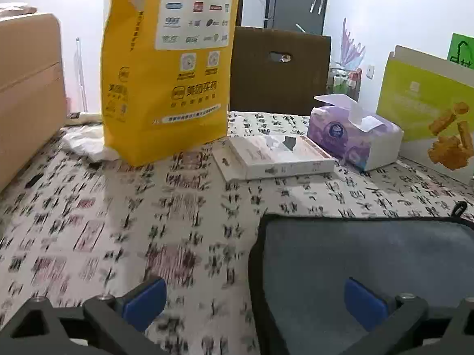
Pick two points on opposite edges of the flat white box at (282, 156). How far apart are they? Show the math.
Actual span ~ 16.0 cm
Opposite edges: (215, 159), (328, 154)
Apparent span = sqrt((328 - 215)**2 + (159 - 154)**2) = 113 px
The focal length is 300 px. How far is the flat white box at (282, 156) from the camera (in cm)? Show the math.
Depth = focal length * actual span / apparent span = 300 * 16.0 / 113 = 42.5 cm
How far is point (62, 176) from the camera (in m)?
0.357
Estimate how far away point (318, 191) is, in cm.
37.7
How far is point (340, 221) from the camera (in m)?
0.314
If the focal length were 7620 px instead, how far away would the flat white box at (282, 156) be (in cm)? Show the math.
Depth = focal length * actual span / apparent span = 7620 * 16.0 / 113 = 1078.9 cm
